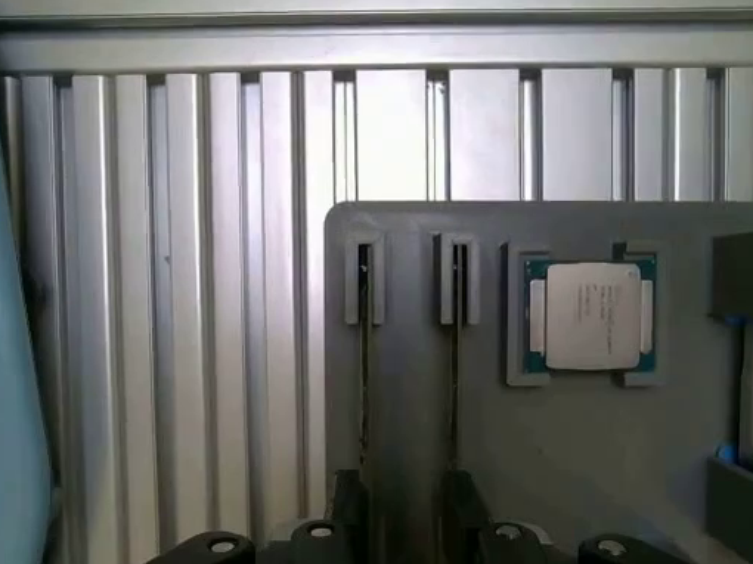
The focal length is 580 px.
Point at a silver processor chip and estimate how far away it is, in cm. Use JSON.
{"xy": [592, 297], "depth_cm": 22.8}
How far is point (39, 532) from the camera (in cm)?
22.0
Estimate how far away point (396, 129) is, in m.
0.248
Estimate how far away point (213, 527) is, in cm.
25.2
